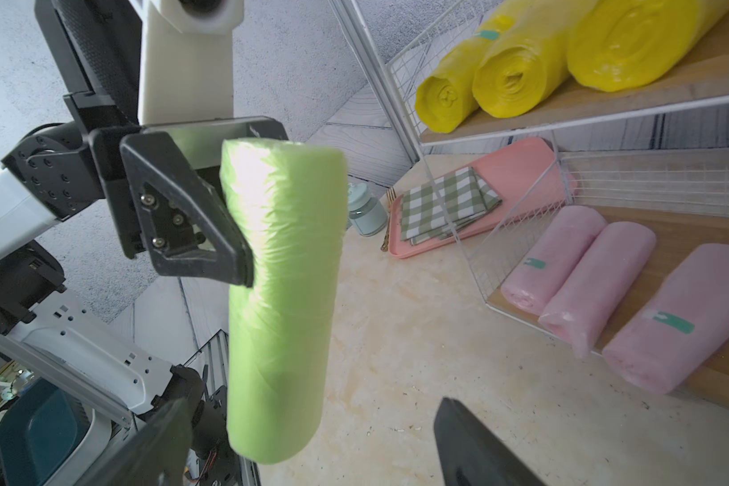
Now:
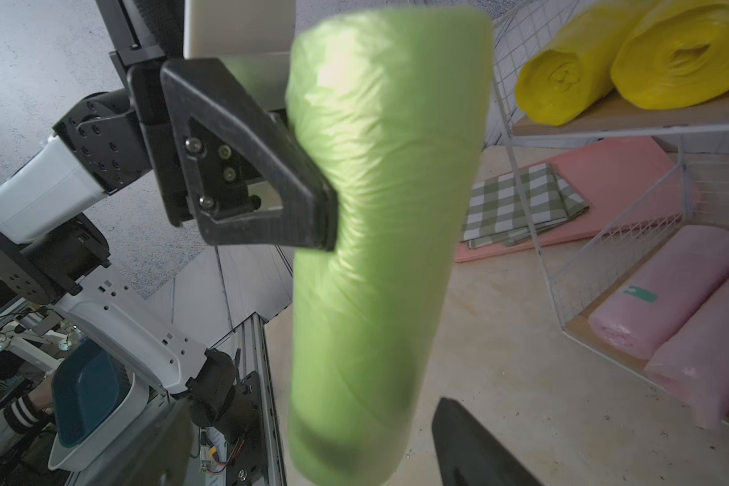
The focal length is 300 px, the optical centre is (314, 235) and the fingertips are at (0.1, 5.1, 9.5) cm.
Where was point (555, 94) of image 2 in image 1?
[444, 109]
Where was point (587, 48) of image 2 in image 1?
[456, 75]
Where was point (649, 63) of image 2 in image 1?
[494, 85]
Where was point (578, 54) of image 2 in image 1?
[450, 79]
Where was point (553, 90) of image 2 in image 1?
[442, 106]
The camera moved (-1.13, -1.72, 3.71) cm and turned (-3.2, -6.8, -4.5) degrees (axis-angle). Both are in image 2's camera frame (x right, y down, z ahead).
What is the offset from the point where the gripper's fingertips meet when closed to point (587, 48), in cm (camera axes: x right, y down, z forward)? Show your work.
In image 1: (456, 75)
Lens distortion: small
Corrected for the turn = (456, 75) rotated by (3.2, 6.8, 4.5) degrees = (523, 55)
Shift in x = 523 - 587 = -64 px
Pixels from centre = 523 - 314 = 209 px
Depth = (focal length · move right - pixels from centre · move ahead) / shift = (300 · (-1.13) - 209 · 3.71) / (-64) = (-339 - 775.39) / (-64) = -1114.39 / (-64) = 17.4 cm
Right of the camera ≈ 15.8 cm
Down from the camera ≈ -10.2 cm
Offset = (right, down, depth) - fingertips = (15.8, -10.2, 17.4) - (0.1, 5.1, 9.5) = (15.7, -15.3, 7.9) cm
Between the fingers? no
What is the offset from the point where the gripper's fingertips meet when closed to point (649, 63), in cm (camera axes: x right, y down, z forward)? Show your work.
In image 1: (494, 85)
Lens distortion: small
Corrected for the turn = (494, 85) rotated by (3.2, 6.8, 4.5) degrees = (567, 67)
Shift in x = 567 - 649 = -82 px
Pixels from centre = 567 - 314 = 253 px
Depth = (focal length · move right - pixels from centre · move ahead) / shift = (300 · (-1.13) - 253 · 3.71) / (-82) = (-339 - 938.63) / (-82) = -1277.63 / (-82) = 15.6 cm
Right of the camera ≈ 17.4 cm
Down from the camera ≈ -8.4 cm
Offset = (right, down, depth) - fingertips = (17.4, -8.4, 15.6) - (0.1, 5.1, 9.5) = (17.3, -13.5, 6.1) cm
Between the fingers? no
